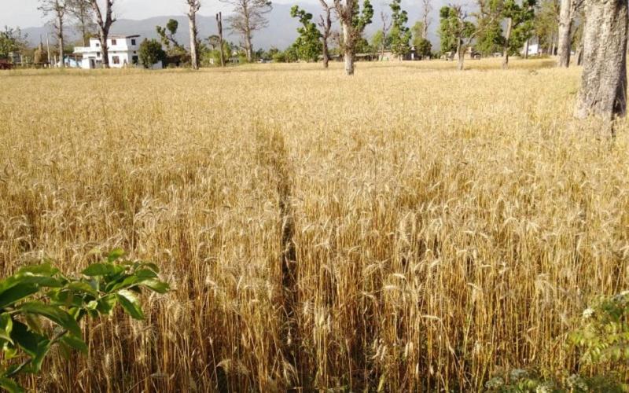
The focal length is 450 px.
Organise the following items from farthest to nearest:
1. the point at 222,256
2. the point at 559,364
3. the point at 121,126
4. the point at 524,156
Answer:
the point at 121,126, the point at 524,156, the point at 222,256, the point at 559,364

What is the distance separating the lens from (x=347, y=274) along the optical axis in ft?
9.23

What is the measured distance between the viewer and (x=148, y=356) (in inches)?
91.4

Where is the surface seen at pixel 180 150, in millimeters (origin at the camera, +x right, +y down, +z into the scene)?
(-1788, -614, 5945)

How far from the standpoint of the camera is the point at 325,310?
252 cm

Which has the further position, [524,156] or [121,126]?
[121,126]

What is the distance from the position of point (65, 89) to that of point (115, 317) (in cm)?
1845

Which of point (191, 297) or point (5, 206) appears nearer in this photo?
point (191, 297)

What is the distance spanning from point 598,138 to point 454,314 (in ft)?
16.2

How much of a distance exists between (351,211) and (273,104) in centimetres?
791

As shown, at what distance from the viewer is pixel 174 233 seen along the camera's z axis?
11.1ft

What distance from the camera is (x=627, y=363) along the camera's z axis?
213 cm

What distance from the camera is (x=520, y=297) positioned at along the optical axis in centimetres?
263

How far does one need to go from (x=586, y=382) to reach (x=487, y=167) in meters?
2.70

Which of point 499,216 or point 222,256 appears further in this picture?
point 499,216

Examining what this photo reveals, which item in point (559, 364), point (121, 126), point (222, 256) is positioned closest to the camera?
point (559, 364)

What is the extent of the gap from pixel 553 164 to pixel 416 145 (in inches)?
61.9

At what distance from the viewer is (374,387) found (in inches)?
93.8

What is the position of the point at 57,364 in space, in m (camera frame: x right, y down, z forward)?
(-1.21, 0.79, 2.11)

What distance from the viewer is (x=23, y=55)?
238 ft

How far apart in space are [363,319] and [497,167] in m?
2.44

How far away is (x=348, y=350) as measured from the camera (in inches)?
92.2

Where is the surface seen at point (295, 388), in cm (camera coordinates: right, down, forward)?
(-9, 94, 219)
